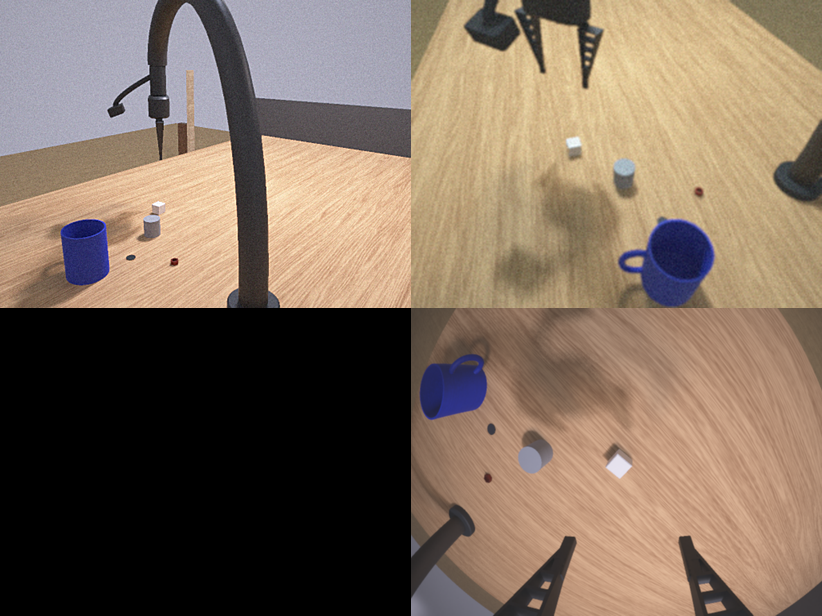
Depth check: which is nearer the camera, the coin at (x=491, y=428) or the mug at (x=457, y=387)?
the mug
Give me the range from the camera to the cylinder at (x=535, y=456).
about 25.8 centimetres
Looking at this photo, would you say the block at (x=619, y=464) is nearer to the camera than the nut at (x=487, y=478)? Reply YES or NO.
YES
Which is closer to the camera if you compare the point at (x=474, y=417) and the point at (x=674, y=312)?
the point at (x=674, y=312)
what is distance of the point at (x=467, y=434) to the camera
about 30.6 centimetres
